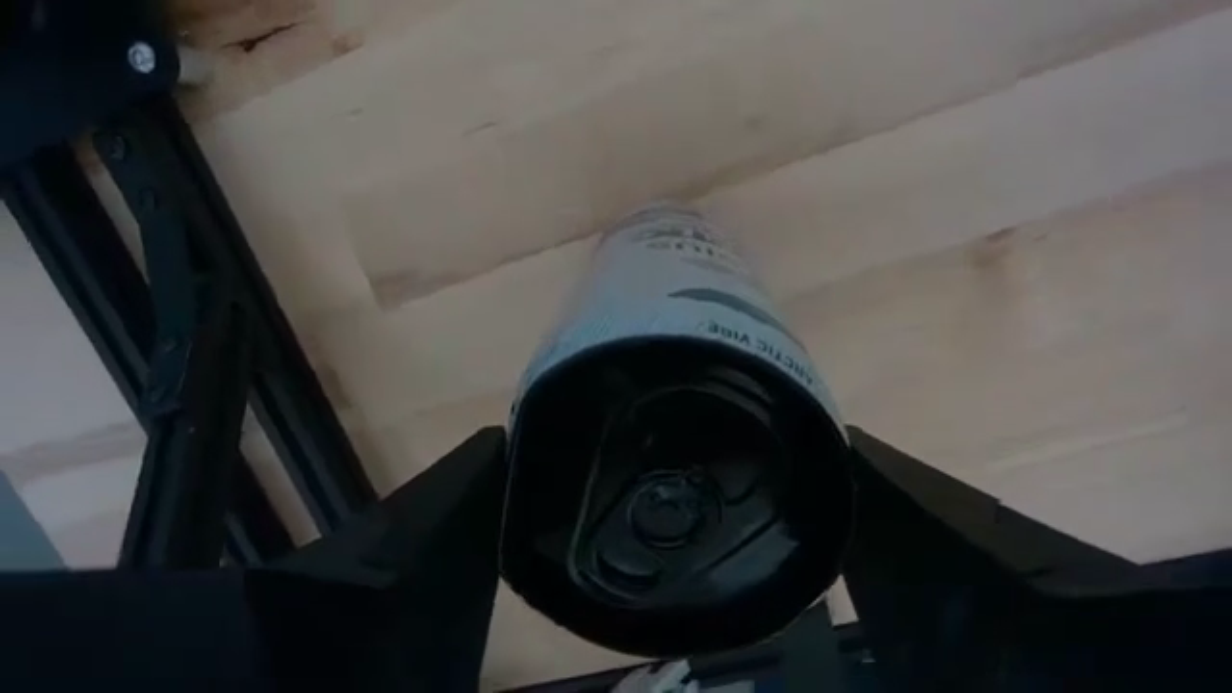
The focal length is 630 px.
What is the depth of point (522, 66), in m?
0.220
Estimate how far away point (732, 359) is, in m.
0.089
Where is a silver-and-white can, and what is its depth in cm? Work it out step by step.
Pixel: (674, 434)
Opposite edges: (509, 422), (847, 442)
Apparent size = √((847 − 509)² + (442 − 422)²) = 339 px
Physical size ≈ 4.9 cm
Depth = focal length × physical size ÷ apparent size = 630 × 4.9 ÷ 339 = 9.1 cm
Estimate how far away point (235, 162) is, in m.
0.243
